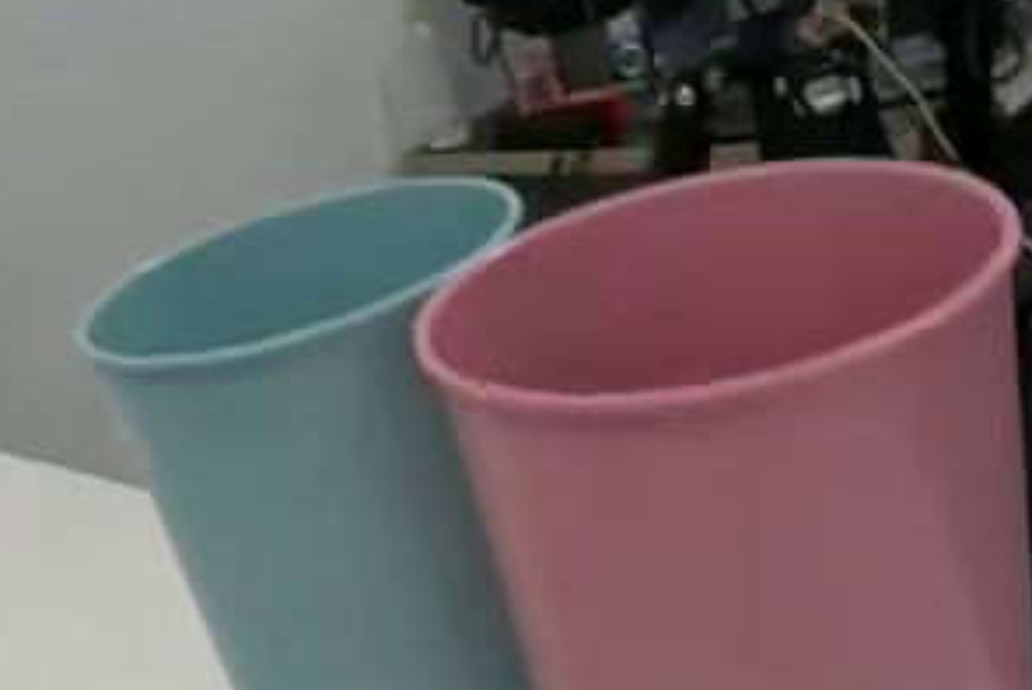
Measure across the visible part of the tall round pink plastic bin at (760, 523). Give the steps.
True span ≈ 13.8 cm
Edge pixels: (515, 610), (1025, 591)
Apparent span = √((1025 − 515)² + (610 − 591)²) = 510 px
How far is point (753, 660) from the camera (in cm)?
34.5
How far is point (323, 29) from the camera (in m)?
1.92
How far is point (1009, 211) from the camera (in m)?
0.36
